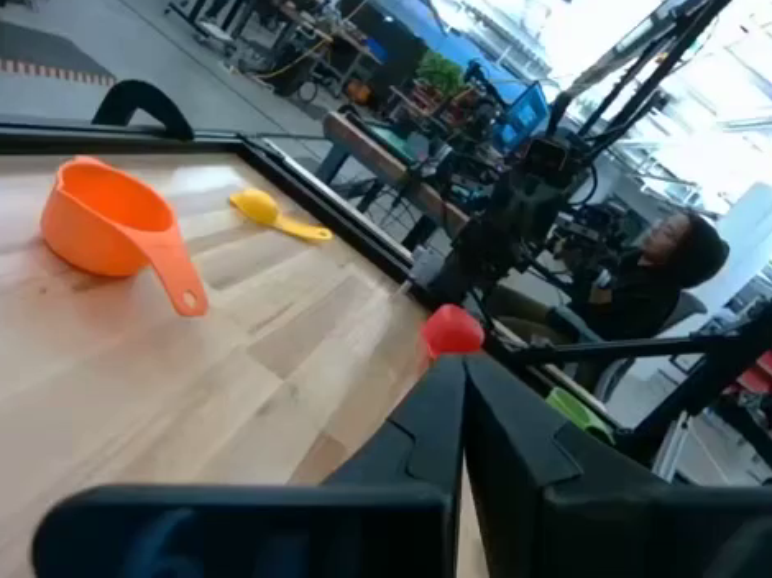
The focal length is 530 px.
| the orange handle near (163, 248) axial distance ahead of gripper | 24.7 centimeters |
| end effector lateral offset to the orange handle near (163, 248) | 18.2 centimeters to the left |
